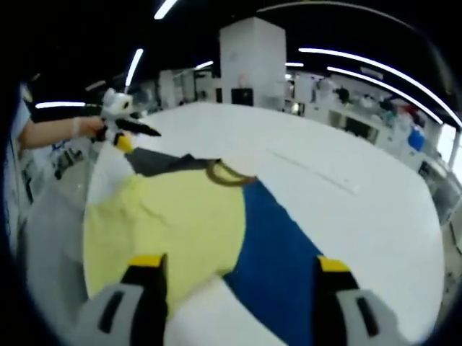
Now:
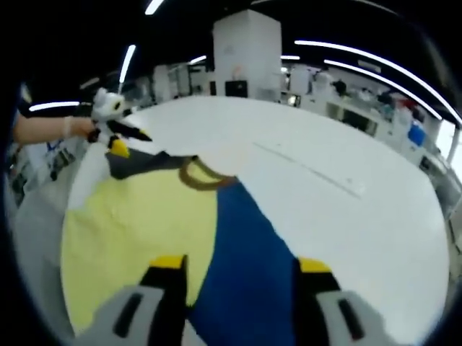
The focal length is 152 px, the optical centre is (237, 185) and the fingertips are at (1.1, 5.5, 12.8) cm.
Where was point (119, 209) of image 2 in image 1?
[149, 203]
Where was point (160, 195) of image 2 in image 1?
[192, 190]
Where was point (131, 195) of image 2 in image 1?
[161, 191]
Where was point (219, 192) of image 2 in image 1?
[244, 189]
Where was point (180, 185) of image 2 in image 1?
[208, 183]
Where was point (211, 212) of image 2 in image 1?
[239, 205]
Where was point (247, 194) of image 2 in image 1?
[266, 190]
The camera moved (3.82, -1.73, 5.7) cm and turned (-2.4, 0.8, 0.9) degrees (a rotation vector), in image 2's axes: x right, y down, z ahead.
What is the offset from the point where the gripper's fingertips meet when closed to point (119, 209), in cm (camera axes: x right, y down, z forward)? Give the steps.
Same point in image 1: (149, 203)
Lens distortion: too large to triangulate
Estimated depth ≈ 21.6 cm
Right of the camera ≈ -22.0 cm
Down from the camera ≈ 4.4 cm
From the fingertips = (right, down, depth) - fingertips = (-22.0, 4.4, 21.6) - (1.1, 5.5, 12.8) = (-23.1, -1.1, 8.8) cm
Between the fingers? no
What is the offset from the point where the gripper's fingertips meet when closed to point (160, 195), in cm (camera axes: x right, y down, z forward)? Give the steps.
Same point in image 1: (192, 190)
Lens distortion: too large to triangulate
Estimated depth ≈ 24.2 cm
Right of the camera ≈ -13.6 cm
Down from the camera ≈ 1.8 cm
From the fingertips = (right, down, depth) - fingertips = (-13.6, 1.8, 24.2) - (1.1, 5.5, 12.8) = (-14.7, -3.7, 11.4) cm
Between the fingers? no
